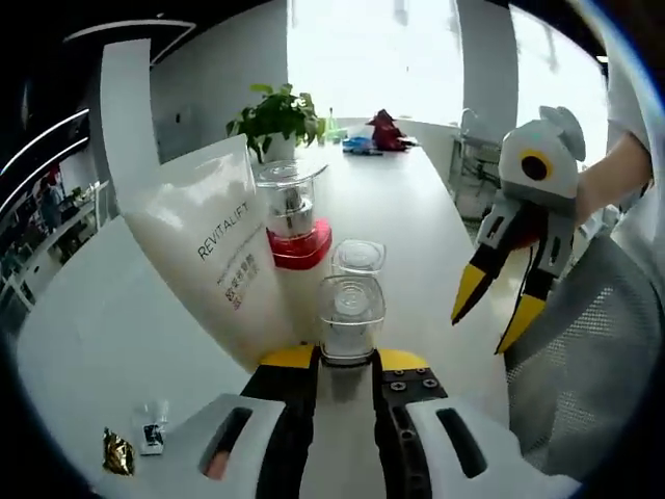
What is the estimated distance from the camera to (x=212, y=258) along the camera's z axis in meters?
0.062

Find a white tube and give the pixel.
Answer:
[213, 244]

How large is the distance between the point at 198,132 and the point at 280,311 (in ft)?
10.553

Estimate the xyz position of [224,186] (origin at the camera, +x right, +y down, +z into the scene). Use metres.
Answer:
(-0.039, -0.022, 0.068)

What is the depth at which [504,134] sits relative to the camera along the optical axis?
5.050ft

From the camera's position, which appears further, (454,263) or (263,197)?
(454,263)

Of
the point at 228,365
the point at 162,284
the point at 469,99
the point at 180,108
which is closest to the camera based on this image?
the point at 228,365

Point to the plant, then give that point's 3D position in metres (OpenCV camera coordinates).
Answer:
(272,116), at (-0.238, -0.488, 0.681)

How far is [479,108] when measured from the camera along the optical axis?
1.492 metres

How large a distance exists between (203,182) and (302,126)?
31.74 inches

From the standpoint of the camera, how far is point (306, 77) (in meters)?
1.794

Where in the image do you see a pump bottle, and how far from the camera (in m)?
(294, 213), 0.107 m

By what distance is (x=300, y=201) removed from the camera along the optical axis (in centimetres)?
10.6

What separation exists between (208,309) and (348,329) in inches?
2.23

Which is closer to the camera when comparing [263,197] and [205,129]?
[263,197]

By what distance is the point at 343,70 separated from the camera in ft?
5.536

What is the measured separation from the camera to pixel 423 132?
1.836 metres

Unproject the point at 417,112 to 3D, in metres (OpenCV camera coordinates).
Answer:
(0.805, -1.378, 1.805)

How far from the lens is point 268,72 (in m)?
1.747

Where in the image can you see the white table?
(114, 312)

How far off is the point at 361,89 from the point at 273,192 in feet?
7.676
